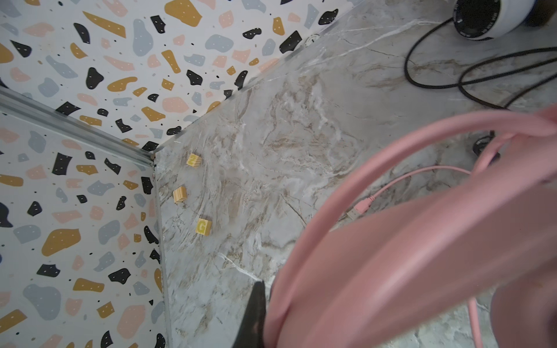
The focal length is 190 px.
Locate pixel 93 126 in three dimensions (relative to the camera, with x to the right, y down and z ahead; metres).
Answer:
(-0.459, -0.134, 0.493)

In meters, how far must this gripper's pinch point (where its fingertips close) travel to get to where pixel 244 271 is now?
0.314

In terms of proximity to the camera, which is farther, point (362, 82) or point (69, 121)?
point (69, 121)

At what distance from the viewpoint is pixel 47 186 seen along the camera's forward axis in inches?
15.57

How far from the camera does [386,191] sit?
0.320m

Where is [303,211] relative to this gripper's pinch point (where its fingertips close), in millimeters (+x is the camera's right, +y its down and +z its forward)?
(55, 0, 271)

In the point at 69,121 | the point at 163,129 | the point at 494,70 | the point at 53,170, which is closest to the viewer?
the point at 494,70

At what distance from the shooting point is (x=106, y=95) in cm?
44.5

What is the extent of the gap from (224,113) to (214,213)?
0.249 metres

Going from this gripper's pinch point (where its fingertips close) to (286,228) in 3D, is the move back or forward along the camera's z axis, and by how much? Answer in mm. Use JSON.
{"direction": "forward", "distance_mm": 276}

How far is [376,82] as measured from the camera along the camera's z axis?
14.73 inches

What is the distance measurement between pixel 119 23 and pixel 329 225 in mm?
507

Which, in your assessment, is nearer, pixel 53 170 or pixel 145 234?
pixel 53 170

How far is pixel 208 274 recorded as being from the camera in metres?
0.412

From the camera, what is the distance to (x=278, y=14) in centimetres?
42.9

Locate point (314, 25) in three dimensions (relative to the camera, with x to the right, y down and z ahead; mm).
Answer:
(97, -356, 472)

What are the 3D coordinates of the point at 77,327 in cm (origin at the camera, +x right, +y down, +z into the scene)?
(-35.6, 24.2, 35.1)

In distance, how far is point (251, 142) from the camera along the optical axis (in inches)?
17.99

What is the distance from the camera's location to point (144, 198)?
1.890ft

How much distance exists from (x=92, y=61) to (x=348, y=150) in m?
0.524

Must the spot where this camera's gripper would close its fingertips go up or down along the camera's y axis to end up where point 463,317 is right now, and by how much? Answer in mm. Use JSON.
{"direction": "down", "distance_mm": 109}

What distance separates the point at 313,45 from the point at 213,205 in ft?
1.388

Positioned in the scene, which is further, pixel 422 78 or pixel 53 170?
pixel 53 170

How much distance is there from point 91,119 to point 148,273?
38.2 centimetres

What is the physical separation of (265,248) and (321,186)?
15.4 cm

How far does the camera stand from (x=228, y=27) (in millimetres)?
418

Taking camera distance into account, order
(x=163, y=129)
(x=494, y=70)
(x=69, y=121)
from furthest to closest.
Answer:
1. (x=163, y=129)
2. (x=69, y=121)
3. (x=494, y=70)
